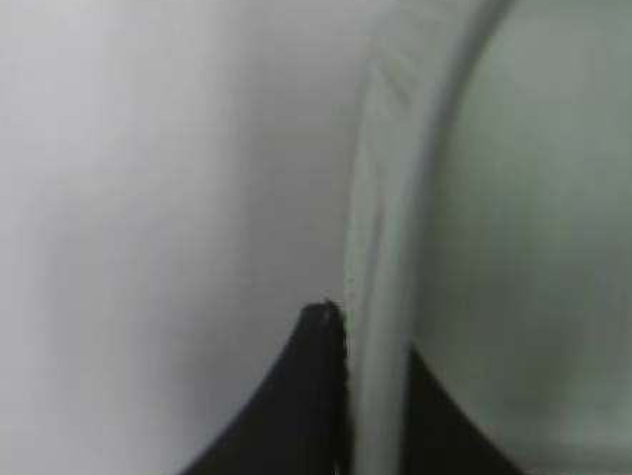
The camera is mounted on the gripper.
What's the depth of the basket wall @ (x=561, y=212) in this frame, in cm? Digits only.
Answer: 17.0
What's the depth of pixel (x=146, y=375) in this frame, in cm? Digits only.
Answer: 19.4
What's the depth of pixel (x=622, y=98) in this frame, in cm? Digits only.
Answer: 16.0
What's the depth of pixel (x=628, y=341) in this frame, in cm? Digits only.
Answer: 18.4
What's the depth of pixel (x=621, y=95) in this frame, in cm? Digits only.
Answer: 16.0
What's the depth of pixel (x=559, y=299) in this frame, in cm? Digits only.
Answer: 17.8
